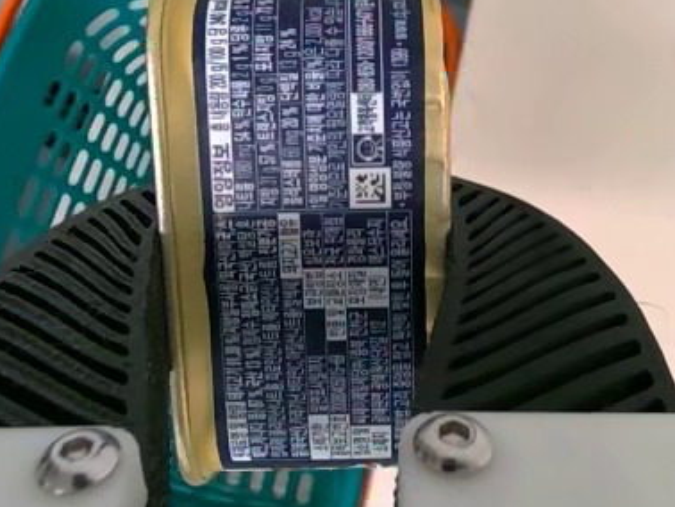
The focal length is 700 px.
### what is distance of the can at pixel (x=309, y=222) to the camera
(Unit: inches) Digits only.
4.5

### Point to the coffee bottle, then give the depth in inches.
not in this picture

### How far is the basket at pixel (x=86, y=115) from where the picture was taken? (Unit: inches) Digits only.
19.5

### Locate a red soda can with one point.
not visible

